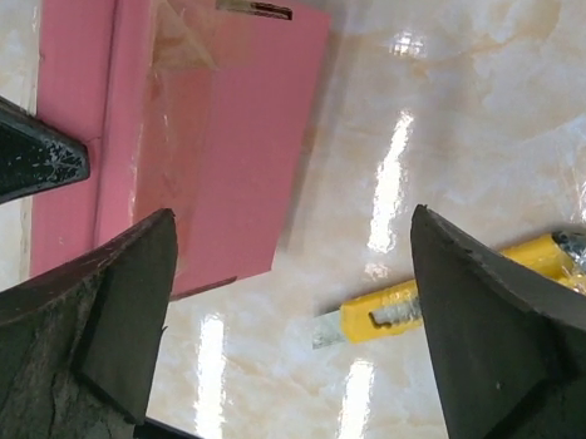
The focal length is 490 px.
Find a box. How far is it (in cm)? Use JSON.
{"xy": [185, 84], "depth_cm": 17.2}
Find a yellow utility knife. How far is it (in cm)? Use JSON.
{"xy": [575, 260], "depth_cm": 20.5}
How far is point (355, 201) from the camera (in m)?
0.242
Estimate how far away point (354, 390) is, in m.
0.267
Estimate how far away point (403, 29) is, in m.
0.216
